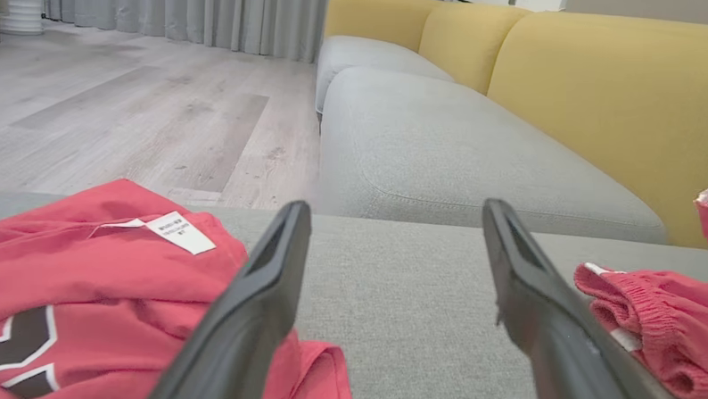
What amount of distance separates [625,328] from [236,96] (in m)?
2.160

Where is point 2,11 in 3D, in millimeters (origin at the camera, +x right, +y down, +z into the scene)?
(-1872, -1004, 2371)

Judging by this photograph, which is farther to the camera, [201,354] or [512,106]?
[512,106]

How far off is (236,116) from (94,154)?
677mm

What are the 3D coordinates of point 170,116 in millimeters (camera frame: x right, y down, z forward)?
(-726, -333, 1791)

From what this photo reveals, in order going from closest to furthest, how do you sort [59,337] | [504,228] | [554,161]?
[504,228]
[59,337]
[554,161]

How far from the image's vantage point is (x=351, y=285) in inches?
12.93

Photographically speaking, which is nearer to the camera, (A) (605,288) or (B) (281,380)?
(B) (281,380)

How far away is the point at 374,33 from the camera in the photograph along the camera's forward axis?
8.898 feet

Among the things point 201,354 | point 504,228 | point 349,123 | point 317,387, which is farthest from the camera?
point 349,123

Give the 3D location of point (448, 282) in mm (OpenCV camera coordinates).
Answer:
(77, 66, 347)

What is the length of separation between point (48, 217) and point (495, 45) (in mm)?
1637

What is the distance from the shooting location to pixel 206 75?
2.539 meters

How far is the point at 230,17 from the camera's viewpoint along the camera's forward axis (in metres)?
3.417

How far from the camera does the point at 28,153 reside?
4.240 ft

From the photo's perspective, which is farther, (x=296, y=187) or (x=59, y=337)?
(x=296, y=187)

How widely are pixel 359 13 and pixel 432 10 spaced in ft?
1.477

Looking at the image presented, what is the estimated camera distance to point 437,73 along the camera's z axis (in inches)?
73.10

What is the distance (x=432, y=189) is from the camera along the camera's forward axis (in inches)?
25.27

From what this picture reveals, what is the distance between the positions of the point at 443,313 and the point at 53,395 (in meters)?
0.221

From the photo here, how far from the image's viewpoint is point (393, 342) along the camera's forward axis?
27.6cm

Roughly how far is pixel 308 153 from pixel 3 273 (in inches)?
56.66

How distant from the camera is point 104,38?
3011 millimetres
